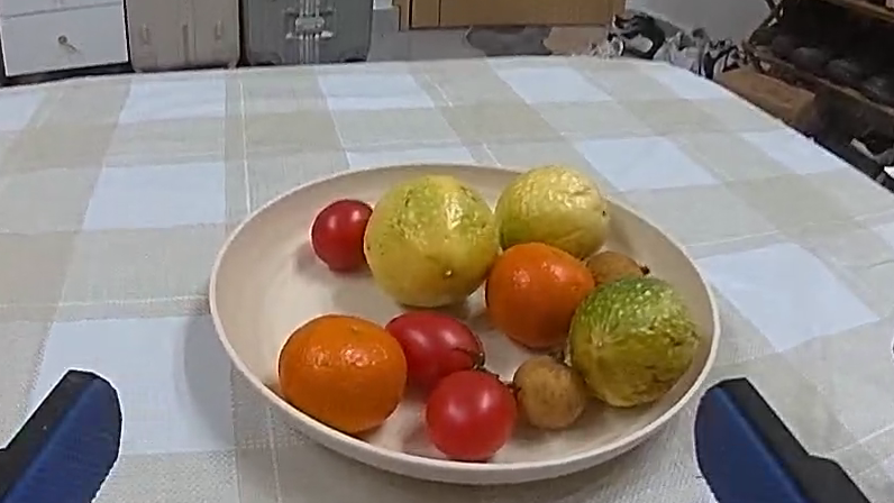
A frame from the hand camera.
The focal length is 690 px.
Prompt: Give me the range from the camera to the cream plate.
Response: 35.6cm

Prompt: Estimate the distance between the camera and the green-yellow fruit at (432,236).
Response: 32.2cm

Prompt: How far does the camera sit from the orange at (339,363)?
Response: 25.4cm

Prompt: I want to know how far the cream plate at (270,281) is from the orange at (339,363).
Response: 11.3cm

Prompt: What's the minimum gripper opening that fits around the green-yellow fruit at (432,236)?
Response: 6.3cm

